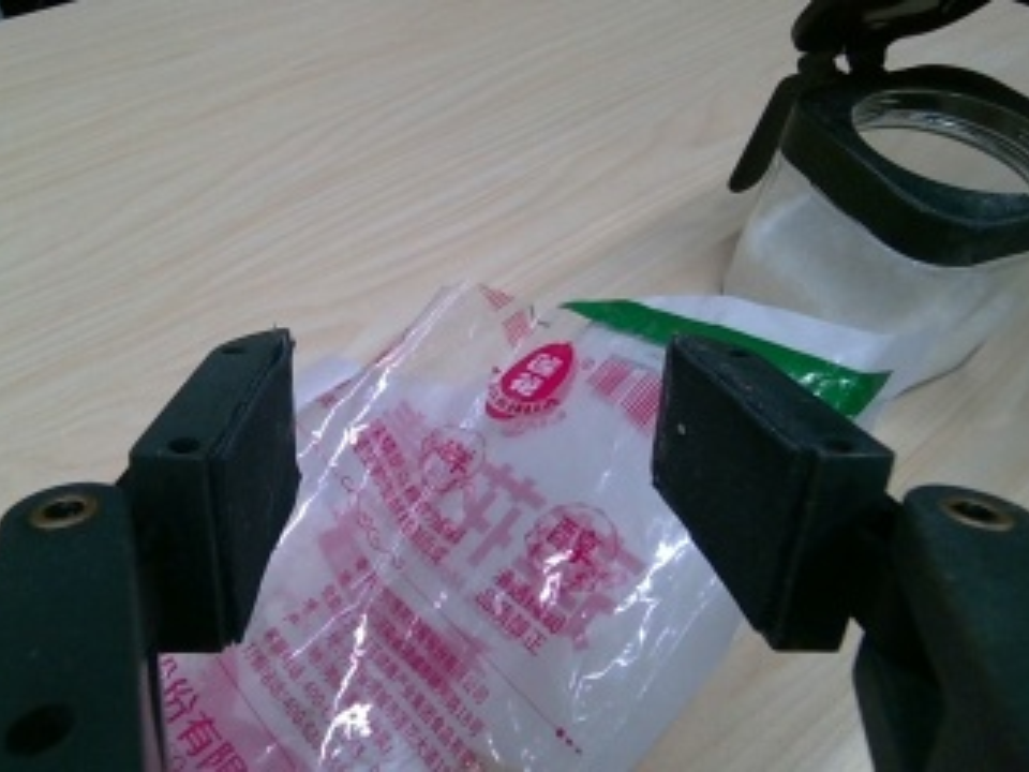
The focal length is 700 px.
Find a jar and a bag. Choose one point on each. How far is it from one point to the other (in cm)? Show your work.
Jar: at (914, 242), depth: about 18.6 cm
Bag: at (477, 548), depth: about 16.2 cm
Offset in the image plane: about 14.1 cm
Depth offset = 18.6 - 16.2 = 2.4 cm
Straight-line distance = sqrt(offset in the image plane^2 + depth offset^2) = sqrt(14.1^2 + 2.4^2) = 14.3 cm
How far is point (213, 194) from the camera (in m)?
0.318
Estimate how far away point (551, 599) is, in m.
0.147
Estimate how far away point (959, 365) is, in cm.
24.2
